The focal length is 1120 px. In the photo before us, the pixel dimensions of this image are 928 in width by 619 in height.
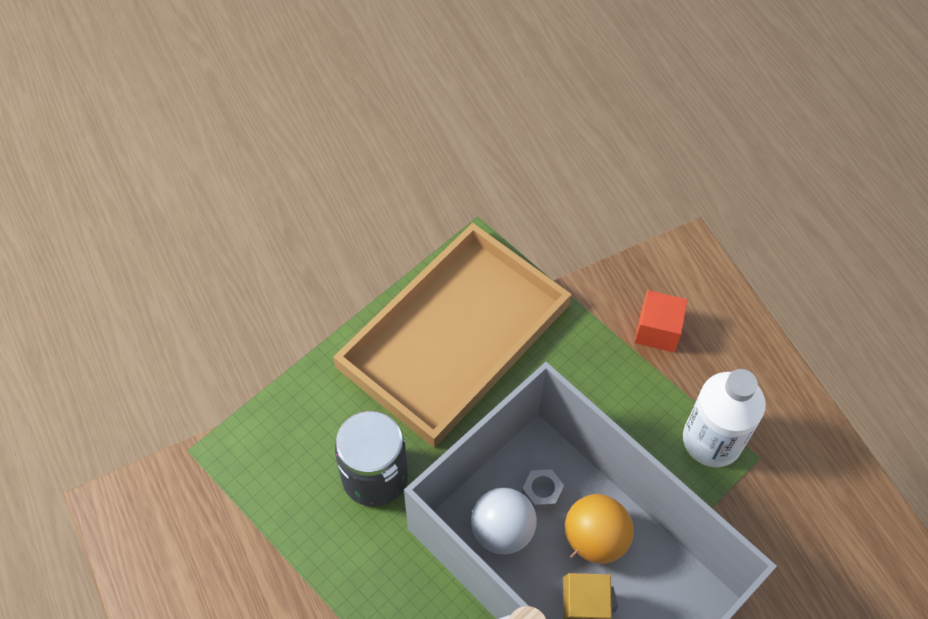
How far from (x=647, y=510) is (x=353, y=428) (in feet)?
1.071

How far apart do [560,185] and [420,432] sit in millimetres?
1406

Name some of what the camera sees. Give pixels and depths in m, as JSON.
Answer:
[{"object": "block", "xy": [661, 321], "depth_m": 1.270}, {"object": "bottle", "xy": [723, 417], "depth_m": 1.142}]

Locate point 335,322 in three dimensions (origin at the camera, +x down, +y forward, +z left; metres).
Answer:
(0.028, 2.369, 0.271)

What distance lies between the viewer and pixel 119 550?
3.874ft

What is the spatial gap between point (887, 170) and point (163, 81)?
1710mm

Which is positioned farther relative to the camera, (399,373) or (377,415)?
(399,373)

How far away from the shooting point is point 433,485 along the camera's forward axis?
113.6 centimetres

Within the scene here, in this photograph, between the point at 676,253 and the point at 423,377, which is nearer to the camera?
the point at 423,377

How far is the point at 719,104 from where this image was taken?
8.768ft

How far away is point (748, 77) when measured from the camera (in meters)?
2.713

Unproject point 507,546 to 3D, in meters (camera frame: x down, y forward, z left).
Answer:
(0.237, 1.120, -0.044)

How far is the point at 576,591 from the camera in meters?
1.087

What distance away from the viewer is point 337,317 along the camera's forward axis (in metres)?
2.375

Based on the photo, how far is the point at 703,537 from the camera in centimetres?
112.9

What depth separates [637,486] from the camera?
117.4cm

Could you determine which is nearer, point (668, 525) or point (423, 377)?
point (668, 525)

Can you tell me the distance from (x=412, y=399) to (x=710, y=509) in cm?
35.9
